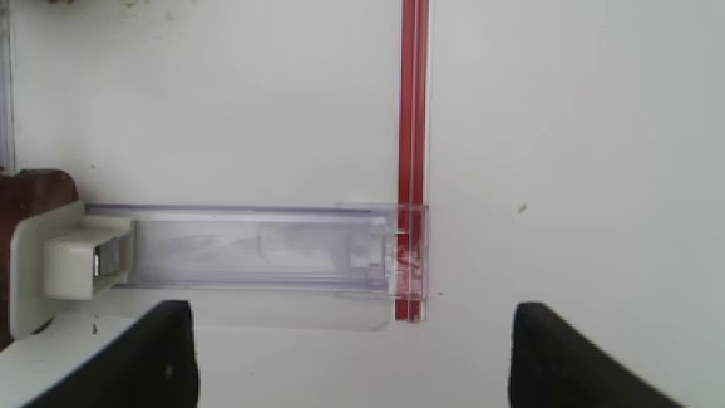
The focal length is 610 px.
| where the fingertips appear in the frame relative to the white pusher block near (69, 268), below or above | below |
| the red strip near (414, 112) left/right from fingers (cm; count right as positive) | +2.5 |
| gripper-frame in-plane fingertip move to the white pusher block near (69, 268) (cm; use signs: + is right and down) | (-9.5, +2.9) |
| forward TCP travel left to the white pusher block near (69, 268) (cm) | 8.3 |
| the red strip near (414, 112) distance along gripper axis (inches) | 5.3 |
